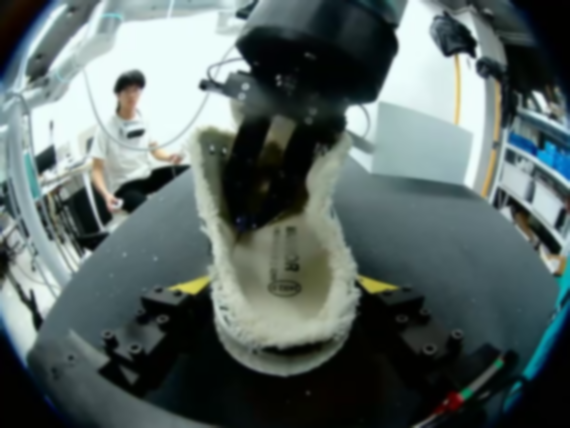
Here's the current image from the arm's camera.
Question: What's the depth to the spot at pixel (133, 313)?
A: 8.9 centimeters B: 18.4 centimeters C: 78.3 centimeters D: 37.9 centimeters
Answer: A

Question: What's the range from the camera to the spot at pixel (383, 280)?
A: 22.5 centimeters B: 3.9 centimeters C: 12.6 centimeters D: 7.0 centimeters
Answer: C

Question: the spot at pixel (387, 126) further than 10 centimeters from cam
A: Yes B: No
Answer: A

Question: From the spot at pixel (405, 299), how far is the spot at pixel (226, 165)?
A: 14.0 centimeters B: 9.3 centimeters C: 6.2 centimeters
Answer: A

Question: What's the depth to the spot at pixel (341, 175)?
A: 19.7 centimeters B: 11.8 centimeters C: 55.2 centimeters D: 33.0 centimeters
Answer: D

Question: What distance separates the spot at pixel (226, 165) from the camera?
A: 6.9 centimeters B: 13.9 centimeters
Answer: B

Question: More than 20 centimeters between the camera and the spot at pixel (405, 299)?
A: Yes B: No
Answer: B

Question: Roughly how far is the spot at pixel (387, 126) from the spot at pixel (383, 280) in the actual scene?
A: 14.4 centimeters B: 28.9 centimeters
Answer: B

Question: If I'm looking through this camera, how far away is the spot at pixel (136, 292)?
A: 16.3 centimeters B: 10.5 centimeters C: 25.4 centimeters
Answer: B

